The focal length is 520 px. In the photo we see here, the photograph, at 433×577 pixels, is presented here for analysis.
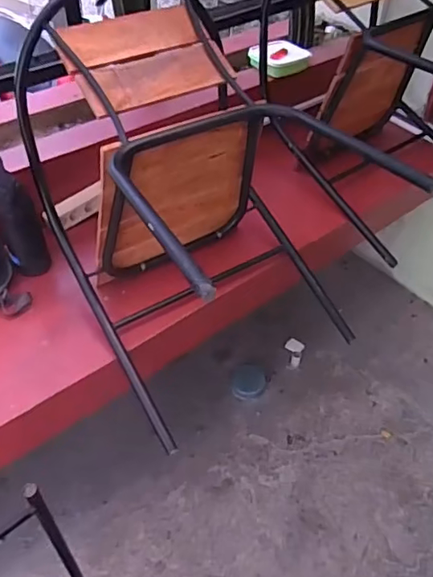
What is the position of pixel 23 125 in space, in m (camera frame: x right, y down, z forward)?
(-0.399, -0.337, 1.075)

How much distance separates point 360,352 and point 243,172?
1133mm

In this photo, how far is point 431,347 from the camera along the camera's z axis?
2.050 metres

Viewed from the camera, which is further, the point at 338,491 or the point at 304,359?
the point at 304,359

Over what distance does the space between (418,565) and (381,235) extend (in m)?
1.205

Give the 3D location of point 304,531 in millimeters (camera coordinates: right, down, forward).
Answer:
(269, 735, 1632)

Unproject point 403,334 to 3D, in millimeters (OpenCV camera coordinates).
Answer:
(748, 183, 2095)

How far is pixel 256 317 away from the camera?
212.8cm

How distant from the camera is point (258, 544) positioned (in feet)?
5.252

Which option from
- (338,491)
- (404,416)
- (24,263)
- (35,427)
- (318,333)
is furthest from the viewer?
(318,333)

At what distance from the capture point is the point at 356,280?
2.239 meters

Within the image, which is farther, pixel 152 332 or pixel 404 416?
pixel 404 416

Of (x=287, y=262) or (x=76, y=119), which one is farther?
(x=76, y=119)

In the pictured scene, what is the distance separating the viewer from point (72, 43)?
39.15 inches

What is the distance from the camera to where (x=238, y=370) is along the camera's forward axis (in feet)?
6.997

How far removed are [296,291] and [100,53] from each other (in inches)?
51.69

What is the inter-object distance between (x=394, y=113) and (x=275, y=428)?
114.2cm

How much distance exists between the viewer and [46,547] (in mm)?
1579

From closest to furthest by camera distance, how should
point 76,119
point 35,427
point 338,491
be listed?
1. point 35,427
2. point 76,119
3. point 338,491

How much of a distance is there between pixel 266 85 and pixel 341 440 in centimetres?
120.7

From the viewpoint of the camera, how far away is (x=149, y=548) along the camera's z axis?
5.255 feet

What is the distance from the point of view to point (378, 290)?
87.81 inches

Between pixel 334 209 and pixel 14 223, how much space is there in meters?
0.873
